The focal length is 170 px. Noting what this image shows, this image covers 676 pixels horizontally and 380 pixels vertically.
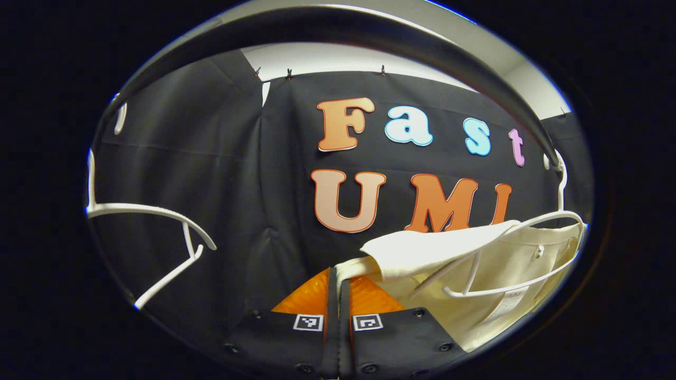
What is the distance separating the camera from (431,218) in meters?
0.738

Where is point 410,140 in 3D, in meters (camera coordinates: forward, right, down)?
(0.773, 0.370, -0.307)

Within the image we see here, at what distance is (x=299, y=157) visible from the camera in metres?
0.892

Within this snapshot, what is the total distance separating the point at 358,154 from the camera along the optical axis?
80.3 cm

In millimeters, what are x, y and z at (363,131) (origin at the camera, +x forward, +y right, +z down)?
(811, 132, -361)

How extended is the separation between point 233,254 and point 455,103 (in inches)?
60.94

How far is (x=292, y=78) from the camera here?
889 mm

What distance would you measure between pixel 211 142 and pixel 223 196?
0.861ft

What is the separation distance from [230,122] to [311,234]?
79.2 centimetres

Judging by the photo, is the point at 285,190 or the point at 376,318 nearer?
the point at 376,318

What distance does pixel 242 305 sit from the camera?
1.775 feet

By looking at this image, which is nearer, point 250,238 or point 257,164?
point 250,238

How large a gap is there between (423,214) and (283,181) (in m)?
0.765

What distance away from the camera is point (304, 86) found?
876 mm

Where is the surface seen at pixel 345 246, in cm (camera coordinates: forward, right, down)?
(84.8, 3.8, 32.4)

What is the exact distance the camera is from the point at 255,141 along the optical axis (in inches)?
32.64

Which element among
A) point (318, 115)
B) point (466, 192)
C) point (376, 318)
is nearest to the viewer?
point (376, 318)

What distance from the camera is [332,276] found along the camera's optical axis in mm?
112

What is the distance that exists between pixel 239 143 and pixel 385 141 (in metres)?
0.731

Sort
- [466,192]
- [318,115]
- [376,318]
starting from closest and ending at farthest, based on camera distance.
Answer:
[376,318], [466,192], [318,115]

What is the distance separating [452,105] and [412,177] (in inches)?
25.14

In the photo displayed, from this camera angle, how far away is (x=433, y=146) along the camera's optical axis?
75.1 cm
